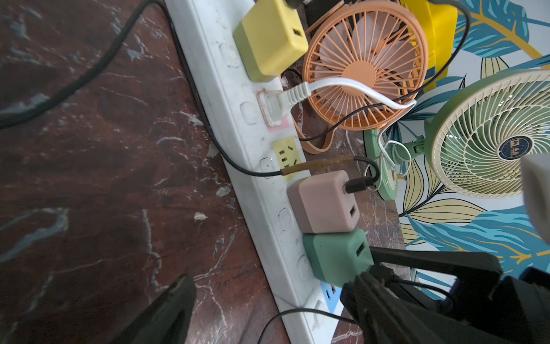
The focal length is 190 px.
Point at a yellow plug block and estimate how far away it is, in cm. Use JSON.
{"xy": [268, 33], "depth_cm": 13.5}
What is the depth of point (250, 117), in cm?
15.2
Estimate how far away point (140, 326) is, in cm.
6.2
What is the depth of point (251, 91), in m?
0.159
